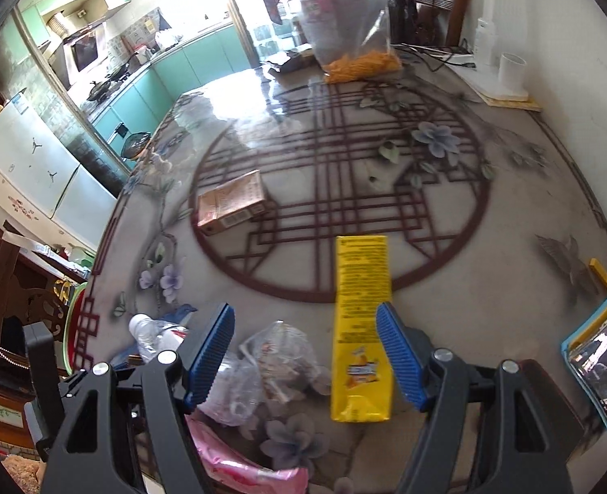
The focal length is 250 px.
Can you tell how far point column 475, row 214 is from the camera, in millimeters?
225 millimeters
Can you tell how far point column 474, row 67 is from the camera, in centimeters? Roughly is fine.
33 centimeters
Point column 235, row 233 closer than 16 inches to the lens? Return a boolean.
true
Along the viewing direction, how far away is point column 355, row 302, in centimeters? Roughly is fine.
16 centimeters
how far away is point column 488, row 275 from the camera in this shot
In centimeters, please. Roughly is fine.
19 centimeters
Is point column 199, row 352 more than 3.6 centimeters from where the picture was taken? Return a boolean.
true
